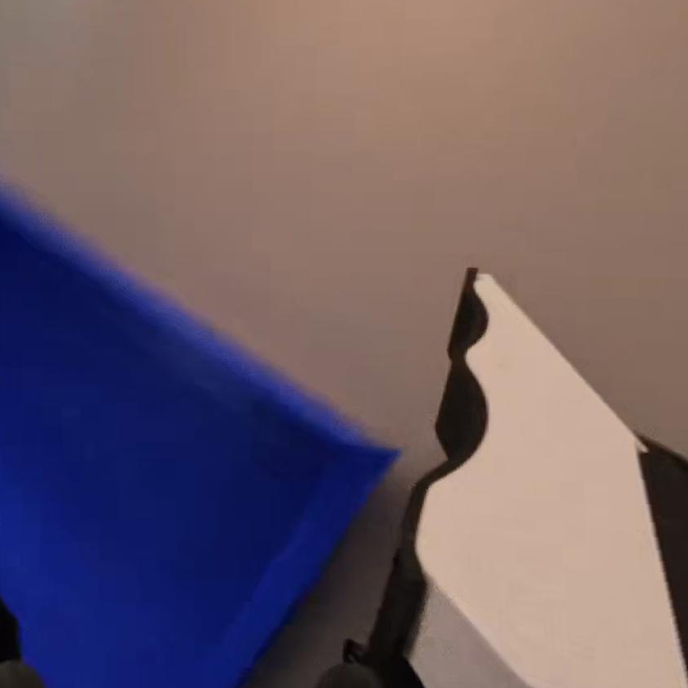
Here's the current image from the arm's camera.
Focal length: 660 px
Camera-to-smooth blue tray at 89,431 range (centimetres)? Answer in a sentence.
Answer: The smooth blue tray at 89,431 sits about 33.6 cm away.
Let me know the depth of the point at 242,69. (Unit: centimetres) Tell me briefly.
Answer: About 32.3 cm.
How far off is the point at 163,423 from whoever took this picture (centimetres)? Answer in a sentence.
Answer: I'd estimate 32.9 cm.
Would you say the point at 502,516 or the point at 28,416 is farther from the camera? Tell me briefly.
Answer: The point at 28,416, I'd say.
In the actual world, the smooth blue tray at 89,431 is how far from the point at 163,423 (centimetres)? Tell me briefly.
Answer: Straight line: 4.5 cm.
